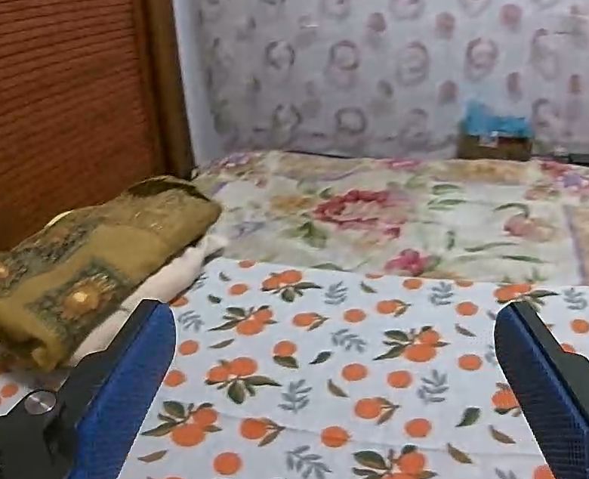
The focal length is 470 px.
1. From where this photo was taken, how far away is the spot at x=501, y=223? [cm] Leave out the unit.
109.0
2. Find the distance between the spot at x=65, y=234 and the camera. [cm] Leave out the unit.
54.6
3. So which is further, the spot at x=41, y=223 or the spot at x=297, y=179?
spot at x=297, y=179
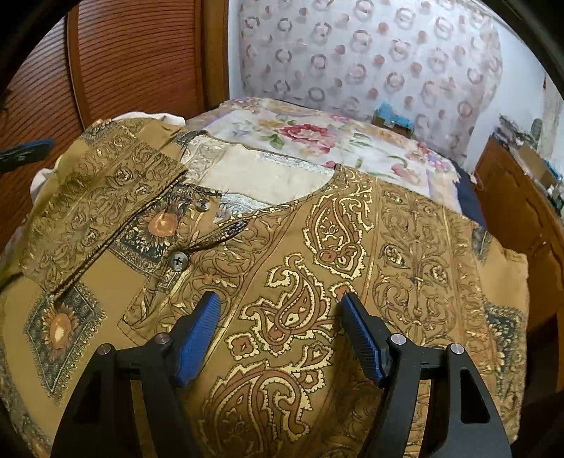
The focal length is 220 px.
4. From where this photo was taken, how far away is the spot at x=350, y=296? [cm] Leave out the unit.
10.0
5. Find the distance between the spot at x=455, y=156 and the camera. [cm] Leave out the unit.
130.2
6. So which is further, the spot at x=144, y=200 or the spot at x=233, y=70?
spot at x=233, y=70
